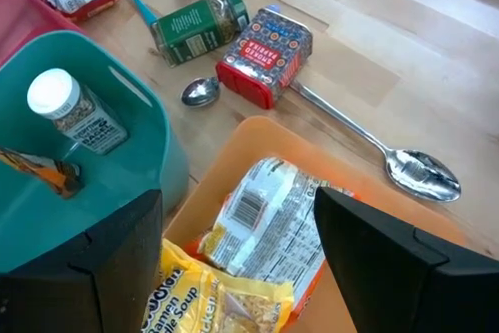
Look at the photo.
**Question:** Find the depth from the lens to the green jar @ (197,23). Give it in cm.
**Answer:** approx. 35 centimetres

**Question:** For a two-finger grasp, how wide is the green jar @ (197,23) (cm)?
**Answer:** approx. 6 centimetres

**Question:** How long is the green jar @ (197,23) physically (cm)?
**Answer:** approx. 11 centimetres

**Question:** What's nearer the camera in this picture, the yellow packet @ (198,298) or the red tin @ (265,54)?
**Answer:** the yellow packet

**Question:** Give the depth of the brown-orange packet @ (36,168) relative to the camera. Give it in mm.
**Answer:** approx. 297 millimetres

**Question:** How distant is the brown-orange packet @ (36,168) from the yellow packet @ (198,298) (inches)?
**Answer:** approx. 7 inches

